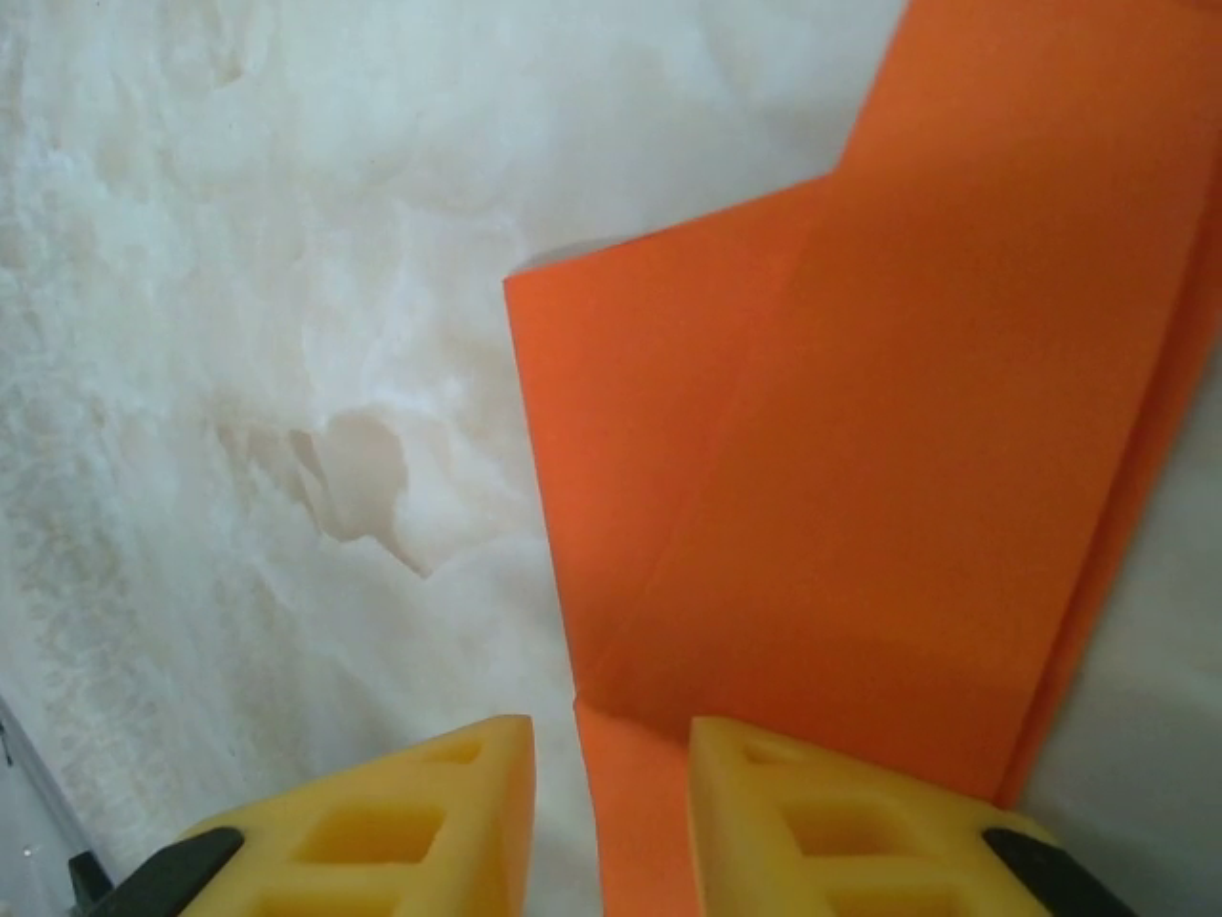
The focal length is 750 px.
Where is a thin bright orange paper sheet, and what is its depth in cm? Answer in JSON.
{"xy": [854, 415], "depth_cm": 7.0}
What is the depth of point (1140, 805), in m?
0.062
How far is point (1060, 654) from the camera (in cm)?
6.4
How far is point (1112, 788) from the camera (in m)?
0.063
